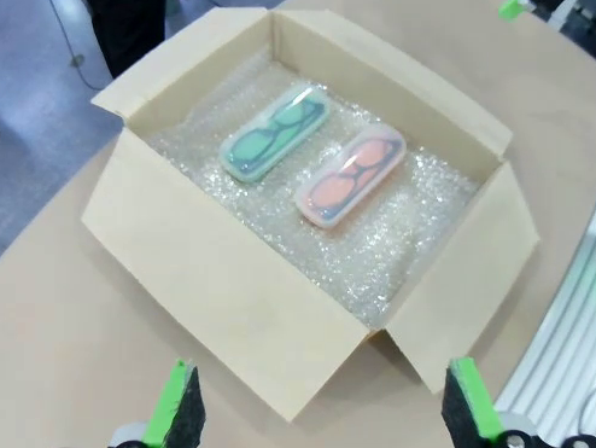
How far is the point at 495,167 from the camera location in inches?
18.76

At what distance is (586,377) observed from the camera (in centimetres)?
59.5

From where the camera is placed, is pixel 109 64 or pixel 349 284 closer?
pixel 349 284

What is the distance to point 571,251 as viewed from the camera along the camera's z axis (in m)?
0.528

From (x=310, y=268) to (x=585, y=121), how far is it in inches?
21.47

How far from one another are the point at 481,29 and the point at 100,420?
839 mm

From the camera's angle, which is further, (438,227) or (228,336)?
(438,227)

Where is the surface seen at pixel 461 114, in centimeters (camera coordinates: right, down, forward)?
(20.6, -14.2, 51.9)

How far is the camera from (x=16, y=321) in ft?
1.522

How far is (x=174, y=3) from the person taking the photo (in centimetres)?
189.0

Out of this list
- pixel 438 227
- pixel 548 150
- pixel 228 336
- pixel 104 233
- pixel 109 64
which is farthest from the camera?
pixel 109 64

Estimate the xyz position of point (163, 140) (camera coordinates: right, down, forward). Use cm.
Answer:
(-17.3, -10.8, 54.0)

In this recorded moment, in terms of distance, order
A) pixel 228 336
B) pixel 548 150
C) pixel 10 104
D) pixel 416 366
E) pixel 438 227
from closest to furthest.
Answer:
pixel 416 366
pixel 228 336
pixel 438 227
pixel 548 150
pixel 10 104

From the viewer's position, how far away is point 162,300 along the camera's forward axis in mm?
450

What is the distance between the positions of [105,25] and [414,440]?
4.182 ft

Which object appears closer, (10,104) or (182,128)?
(182,128)

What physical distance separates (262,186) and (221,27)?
233 millimetres

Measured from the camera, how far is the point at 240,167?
0.521m

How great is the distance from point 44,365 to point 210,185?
0.993 feet

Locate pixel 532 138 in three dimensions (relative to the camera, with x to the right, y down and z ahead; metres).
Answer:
(0.358, -0.136, 0.597)

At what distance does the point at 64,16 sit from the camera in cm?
192.5

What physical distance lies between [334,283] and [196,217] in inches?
6.67

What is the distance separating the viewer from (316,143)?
560 millimetres
